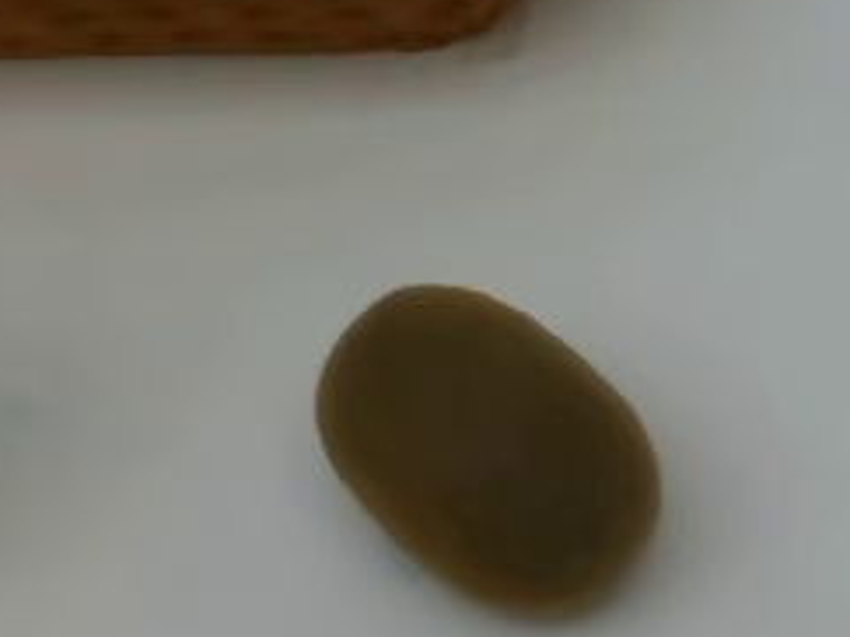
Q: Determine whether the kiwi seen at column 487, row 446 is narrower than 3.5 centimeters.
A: nope
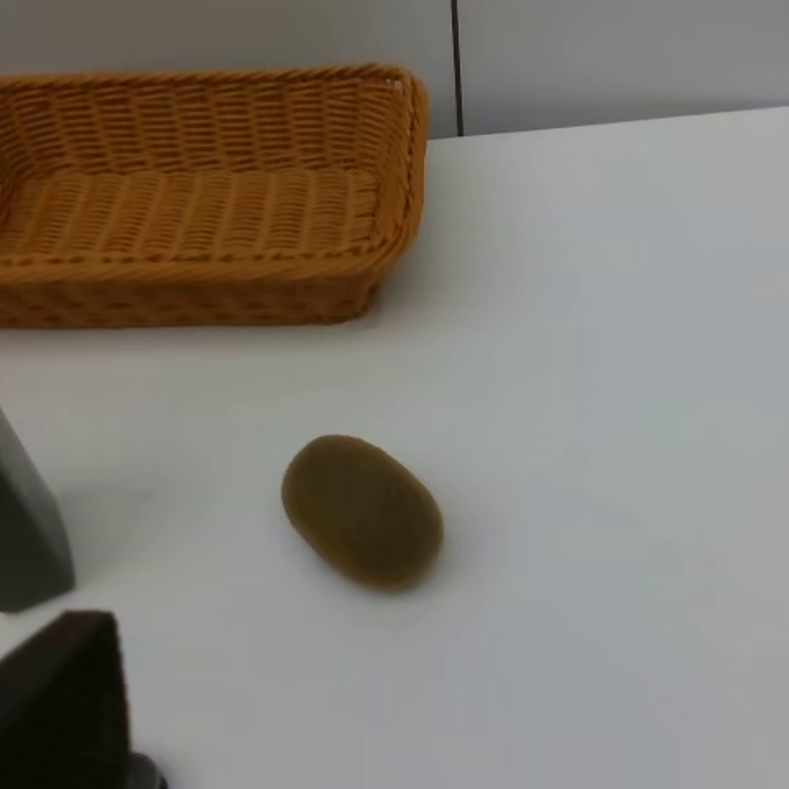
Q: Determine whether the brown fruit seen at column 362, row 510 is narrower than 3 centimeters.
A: nope
